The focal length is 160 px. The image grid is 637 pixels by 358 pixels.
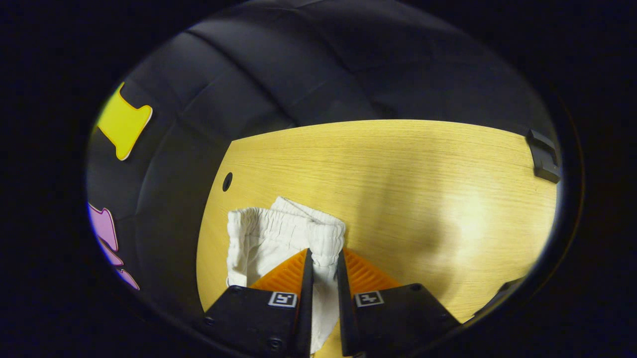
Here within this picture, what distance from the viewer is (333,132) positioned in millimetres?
222

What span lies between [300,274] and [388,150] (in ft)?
0.523

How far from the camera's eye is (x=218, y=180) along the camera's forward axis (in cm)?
40.6

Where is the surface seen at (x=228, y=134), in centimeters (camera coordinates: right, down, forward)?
(-32.7, -19.6, 48.3)

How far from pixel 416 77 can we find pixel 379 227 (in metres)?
0.501

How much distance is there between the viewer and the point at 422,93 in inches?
13.75

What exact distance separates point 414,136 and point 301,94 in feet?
1.414

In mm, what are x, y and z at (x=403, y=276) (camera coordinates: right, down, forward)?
(76, 96, 106)

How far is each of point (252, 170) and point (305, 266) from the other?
10.18 inches

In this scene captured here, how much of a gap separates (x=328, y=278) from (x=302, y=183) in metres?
0.138

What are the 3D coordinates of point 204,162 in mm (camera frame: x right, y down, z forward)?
(-368, -74, 411)

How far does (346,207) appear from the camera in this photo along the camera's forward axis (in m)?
0.165

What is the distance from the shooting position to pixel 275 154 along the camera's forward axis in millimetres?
278

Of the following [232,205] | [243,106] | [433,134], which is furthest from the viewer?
[243,106]

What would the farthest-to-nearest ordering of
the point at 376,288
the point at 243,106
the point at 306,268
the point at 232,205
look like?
the point at 243,106 → the point at 232,205 → the point at 306,268 → the point at 376,288

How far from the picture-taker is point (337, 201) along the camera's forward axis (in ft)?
0.568

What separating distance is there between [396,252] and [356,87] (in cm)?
51.5

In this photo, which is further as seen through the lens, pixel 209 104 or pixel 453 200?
pixel 209 104

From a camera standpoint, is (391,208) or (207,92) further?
(207,92)

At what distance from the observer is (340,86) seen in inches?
16.39

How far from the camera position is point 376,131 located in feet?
0.593

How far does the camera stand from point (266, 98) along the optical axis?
0.447 meters

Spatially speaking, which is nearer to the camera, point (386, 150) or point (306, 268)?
point (306, 268)
